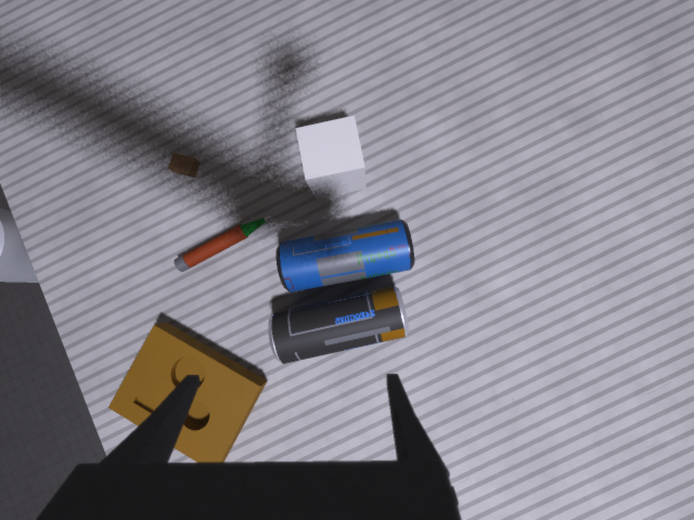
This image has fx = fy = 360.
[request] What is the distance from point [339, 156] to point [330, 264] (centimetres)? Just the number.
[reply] 10.3
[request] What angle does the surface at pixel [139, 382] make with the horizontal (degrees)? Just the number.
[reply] 0
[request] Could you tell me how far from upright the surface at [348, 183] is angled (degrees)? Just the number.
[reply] 0
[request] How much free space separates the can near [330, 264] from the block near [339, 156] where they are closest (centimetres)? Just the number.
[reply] 4.6
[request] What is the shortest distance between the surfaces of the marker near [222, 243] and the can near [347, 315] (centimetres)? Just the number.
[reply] 9.0
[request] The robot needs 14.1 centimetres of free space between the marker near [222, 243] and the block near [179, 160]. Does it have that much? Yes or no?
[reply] No.
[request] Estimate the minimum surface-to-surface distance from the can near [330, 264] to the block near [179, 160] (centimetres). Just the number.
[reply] 13.6
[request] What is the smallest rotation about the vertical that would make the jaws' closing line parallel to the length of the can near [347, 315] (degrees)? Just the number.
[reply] 13
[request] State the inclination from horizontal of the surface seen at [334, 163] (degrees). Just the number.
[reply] 0
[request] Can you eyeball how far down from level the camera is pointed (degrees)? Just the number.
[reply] 84
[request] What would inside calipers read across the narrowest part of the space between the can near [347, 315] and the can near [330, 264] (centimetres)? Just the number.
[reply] 1.2
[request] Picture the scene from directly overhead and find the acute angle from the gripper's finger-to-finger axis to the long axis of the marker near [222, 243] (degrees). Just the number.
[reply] 28
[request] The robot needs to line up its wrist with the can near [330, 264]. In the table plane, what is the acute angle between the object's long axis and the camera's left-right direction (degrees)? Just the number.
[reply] 10
